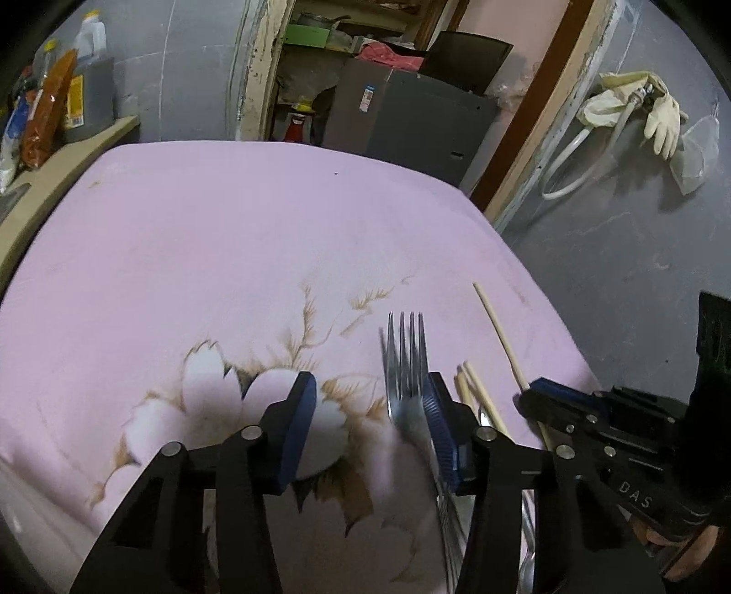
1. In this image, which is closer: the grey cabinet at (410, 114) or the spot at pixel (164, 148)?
spot at pixel (164, 148)
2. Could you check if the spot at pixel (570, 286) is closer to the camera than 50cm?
No.
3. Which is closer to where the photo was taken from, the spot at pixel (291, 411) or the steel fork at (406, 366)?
spot at pixel (291, 411)
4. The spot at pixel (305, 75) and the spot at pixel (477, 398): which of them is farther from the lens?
spot at pixel (305, 75)
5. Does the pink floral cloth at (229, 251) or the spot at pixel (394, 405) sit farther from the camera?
pink floral cloth at (229, 251)
